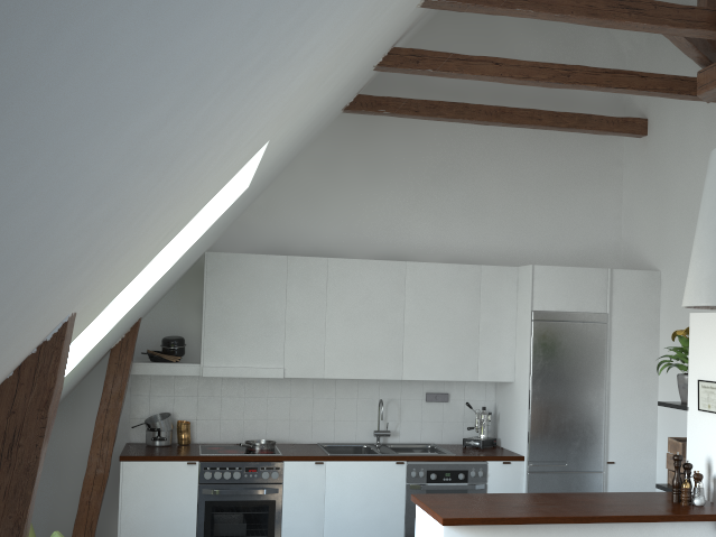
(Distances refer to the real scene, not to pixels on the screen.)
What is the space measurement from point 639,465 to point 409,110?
3.27 meters

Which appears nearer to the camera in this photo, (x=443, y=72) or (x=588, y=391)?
(x=443, y=72)

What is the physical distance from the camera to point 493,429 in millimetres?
8113

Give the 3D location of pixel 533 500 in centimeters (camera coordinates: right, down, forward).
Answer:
(98, 129, 544)

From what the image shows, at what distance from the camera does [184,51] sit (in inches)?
55.3

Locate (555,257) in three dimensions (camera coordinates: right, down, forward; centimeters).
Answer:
(166, -10, 828)

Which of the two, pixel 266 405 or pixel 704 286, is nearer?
pixel 704 286

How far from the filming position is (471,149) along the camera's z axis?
26.9 ft

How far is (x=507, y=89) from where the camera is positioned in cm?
829

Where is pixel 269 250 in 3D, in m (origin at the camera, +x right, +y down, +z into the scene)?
(-0.69, -0.14, 7.89)

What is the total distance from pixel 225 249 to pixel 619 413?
130 inches

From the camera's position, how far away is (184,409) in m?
7.72

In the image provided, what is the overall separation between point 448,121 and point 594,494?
132 inches

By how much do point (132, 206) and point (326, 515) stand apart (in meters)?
5.25

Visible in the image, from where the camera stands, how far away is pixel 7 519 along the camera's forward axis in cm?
286

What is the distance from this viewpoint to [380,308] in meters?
7.54

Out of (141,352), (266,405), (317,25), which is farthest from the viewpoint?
(266,405)

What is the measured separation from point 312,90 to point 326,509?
4098 mm

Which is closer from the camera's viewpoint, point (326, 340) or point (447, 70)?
point (447, 70)

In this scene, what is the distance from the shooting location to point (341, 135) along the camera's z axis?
8.03 m

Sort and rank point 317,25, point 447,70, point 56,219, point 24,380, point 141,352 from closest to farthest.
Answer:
point 56,219, point 317,25, point 24,380, point 447,70, point 141,352

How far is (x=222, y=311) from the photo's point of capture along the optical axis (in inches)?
289

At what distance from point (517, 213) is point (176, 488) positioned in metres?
3.50
